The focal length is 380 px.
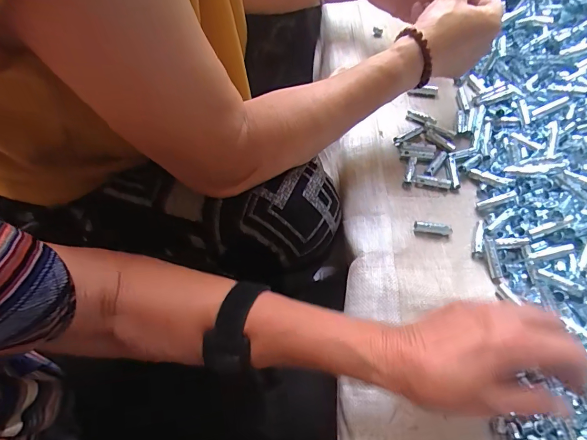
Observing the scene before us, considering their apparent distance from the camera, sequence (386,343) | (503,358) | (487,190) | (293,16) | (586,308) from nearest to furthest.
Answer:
(503,358) < (386,343) < (586,308) < (487,190) < (293,16)

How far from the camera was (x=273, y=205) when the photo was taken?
363mm

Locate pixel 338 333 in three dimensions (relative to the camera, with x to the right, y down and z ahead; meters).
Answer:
(0.032, 0.080, 0.262)

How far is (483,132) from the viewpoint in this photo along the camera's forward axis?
0.472 metres

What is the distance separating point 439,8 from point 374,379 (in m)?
0.357

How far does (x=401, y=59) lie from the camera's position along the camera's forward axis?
377 mm

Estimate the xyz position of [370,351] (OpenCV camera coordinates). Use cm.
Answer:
(5.3, 9.0, 25.2)

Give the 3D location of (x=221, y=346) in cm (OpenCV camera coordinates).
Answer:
(-5.2, 9.3, 27.4)

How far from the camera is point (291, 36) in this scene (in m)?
0.644

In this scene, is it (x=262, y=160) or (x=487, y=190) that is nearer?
(x=262, y=160)

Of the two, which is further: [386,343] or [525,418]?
[525,418]

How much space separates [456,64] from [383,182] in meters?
0.144

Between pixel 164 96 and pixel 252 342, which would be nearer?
pixel 252 342

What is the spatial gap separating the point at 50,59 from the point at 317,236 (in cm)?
25.5

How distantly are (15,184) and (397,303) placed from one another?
1.447 feet

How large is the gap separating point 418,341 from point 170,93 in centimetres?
26.4

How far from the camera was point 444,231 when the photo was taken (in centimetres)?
39.5

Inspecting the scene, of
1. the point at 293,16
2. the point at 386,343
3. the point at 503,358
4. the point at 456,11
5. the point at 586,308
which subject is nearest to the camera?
the point at 503,358

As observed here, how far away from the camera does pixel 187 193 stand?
39.7 cm

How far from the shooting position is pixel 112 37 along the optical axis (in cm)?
28.0

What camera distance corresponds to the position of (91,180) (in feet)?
1.395

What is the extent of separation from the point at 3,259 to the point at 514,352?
30.6 centimetres

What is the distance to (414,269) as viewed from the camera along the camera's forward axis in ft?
1.227
